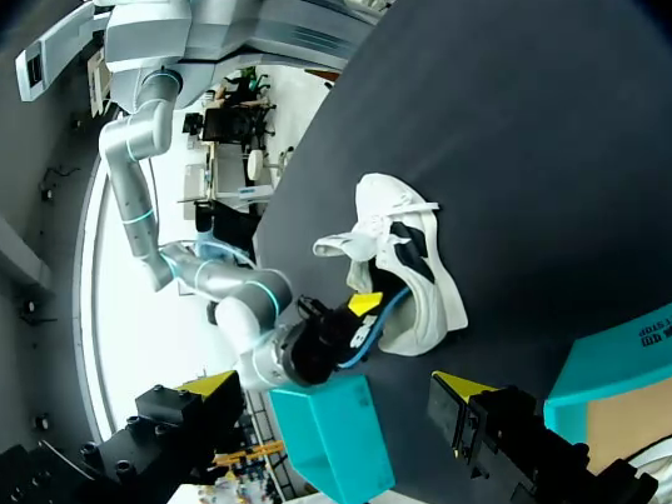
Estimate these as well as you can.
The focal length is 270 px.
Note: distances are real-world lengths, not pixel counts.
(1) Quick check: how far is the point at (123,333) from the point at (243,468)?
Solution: Roughly 208.4 cm in a straight line.
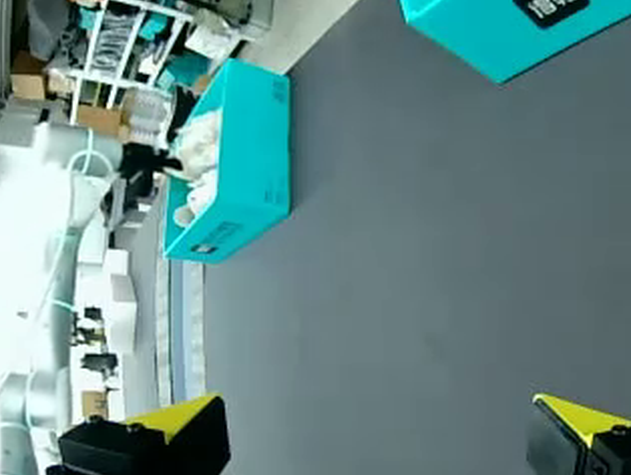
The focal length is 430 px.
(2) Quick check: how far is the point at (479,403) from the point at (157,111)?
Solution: Roughly 315.1 cm in a straight line.
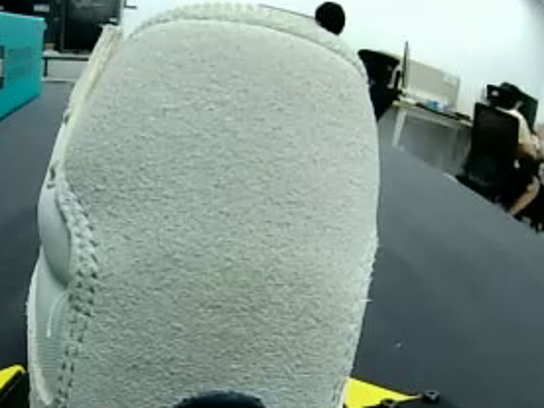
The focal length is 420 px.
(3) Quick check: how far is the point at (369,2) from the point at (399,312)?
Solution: Roughly 353.0 cm in a straight line.
